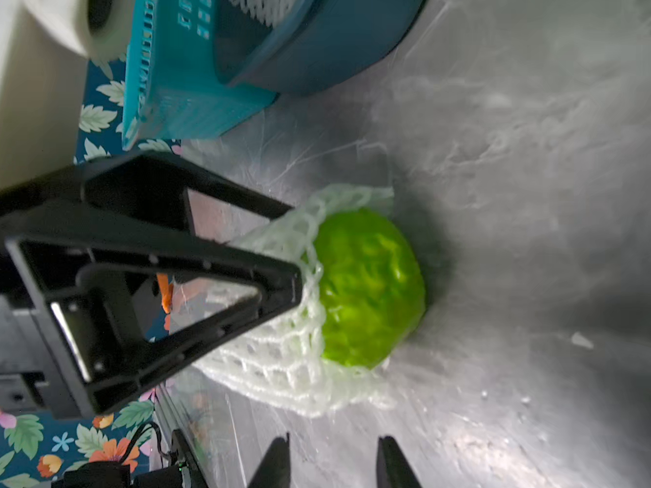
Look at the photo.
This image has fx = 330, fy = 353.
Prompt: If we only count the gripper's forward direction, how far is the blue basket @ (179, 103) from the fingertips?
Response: 0.235 m more.

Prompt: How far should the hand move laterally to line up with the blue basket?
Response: Close to 0.121 m to the left.

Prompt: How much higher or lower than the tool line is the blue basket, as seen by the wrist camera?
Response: A correction of 0.081 m up.

